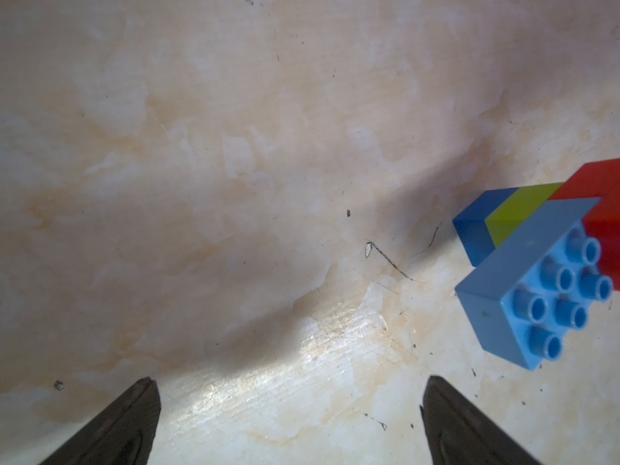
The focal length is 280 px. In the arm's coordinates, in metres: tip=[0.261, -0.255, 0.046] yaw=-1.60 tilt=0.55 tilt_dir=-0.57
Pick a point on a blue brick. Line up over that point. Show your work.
Blue brick: pixel (538, 275)
Where the gripper would land: (263, 352)
Gap right in the image ≈ 0.090 m
Gap up in the image ≈ 0.037 m
Image right, in the arm's axes = (cos(yaw), sin(yaw)) = (cos(-1.60), sin(-1.60)) = (-0.029, -1.000)
Image up, in the arm's axes = (-sin(yaw), cos(yaw)) = (1.000, -0.029)
Move = gap right × image right + gap up × image up = 0.090 × (-0.029, -1.000) + 0.037 × (1.000, -0.029) = (0.034, -0.091) m
Target = tip + move = (0.261, -0.255) + (0.034, -0.091) = (0.295, -0.346) m
Distance to move = √(0.034² + (-0.091)²) = 0.097 m
Lined up already (within 0.02 m)? 0.097 ≥ 0.02, so no
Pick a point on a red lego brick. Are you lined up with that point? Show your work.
Red lego brick: pixel (596, 177)
Where the gripper would land: (263, 352)
Gap right in the image ≈ 0.136 m
Gap up in the image ≈ 0.074 m
Image right, in the arm's axes = (cos(yaw), sin(yaw)) = (cos(-1.60), sin(-1.60)) = (-0.029, -1.000)
Image up, in the arm's axes = (-sin(yaw), cos(yaw)) = (1.000, -0.029)
Move = gap right × image right + gap up × image up = 0.136 × (-0.029, -1.000) + 0.074 × (1.000, -0.029) = (0.070, -0.138) m
Target = tip + move = (0.261, -0.255) + (0.070, -0.138) = (0.331, -0.393) m
Distance to move = √(0.070² + (-0.138)²) = 0.155 m
Lined up (within 0.02 m)? 0.155 ≥ 0.02, so no
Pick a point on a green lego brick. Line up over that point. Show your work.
Green lego brick: pixel (530, 197)
Where the gripper would land: (263, 352)
Gap right in the image ≈ 0.126 m
Gap up in the image ≈ 0.068 m
Image right, in the arm's axes = (cos(yaw), sin(yaw)) = (cos(-1.60), sin(-1.60)) = (-0.029, -1.000)
Image up, in the arm's axes = (-sin(yaw), cos(yaw)) = (1.000, -0.029)
Move = gap right × image right + gap up × image up = 0.126 × (-0.029, -1.000) + 0.068 × (1.000, -0.029) = (0.064, -0.128) m
Target = tip + move = (0.261, -0.255) + (0.064, -0.128) = (0.325, -0.383) m
Distance to move = √(0.064² + (-0.128)²) = 0.143 m
Lined up already (within 0.02 m)? 0.143 ≥ 0.02, so no
